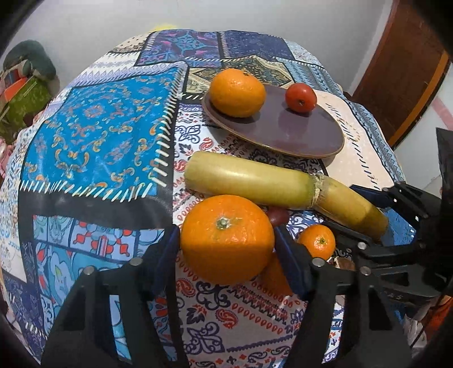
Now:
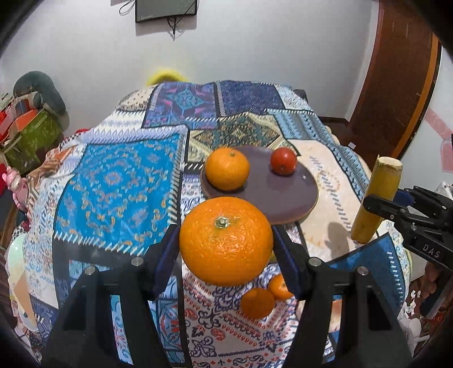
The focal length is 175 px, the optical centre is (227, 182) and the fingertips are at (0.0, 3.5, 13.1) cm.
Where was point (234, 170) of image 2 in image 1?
[247, 89]
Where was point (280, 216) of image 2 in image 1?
[300, 151]
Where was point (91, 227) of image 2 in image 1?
[60, 168]
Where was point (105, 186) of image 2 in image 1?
[83, 119]
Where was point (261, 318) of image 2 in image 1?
[287, 292]
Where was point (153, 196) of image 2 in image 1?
[140, 124]
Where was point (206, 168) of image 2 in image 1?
[210, 90]
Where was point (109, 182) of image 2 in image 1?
[89, 115]
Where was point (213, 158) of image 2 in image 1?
[220, 77]
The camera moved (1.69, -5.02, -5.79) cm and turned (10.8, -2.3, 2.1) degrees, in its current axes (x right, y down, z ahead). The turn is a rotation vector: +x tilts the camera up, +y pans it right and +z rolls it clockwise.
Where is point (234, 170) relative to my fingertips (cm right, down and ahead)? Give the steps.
Match in image 1: (247, 89)
Lens distortion: too large to triangulate
Estimated depth: about 24.2 cm
Right of the camera = (x - centre x) * depth / focal length = (234 - 227) * 24.2 / 175 = 1.0 cm
Down from the camera = (y - centre y) * depth / focal length = (170 - 182) * 24.2 / 175 = -1.7 cm
Offset = (right, down, depth) - fingertips = (1.0, -1.7, 24.2) - (0.0, 3.5, 13.1) = (1.0, -5.2, 11.1) cm
Between the fingers? no
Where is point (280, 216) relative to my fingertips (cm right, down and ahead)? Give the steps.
Match in image 1: (300, 151)
Lens distortion: too large to triangulate
Estimated depth: about 23.1 cm
Right of the camera: about 7.3 cm
Down from the camera: about 4.7 cm
Offset = (right, down, depth) - fingertips = (7.3, 4.7, 23.1) - (0.0, 3.5, 13.1) = (7.3, 1.2, 10.0) cm
Between the fingers? no
